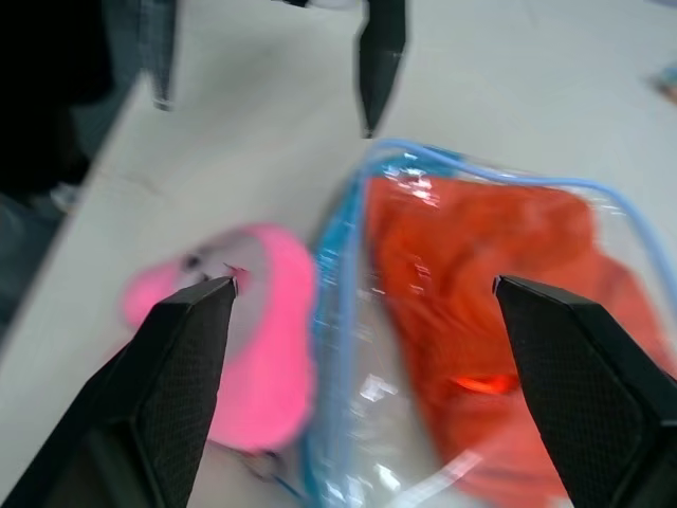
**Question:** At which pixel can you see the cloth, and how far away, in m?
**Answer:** (476, 275), 0.22 m

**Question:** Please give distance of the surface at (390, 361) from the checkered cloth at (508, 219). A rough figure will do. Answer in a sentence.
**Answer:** I can't answer that: there isn't a checkered cloth in the photo.

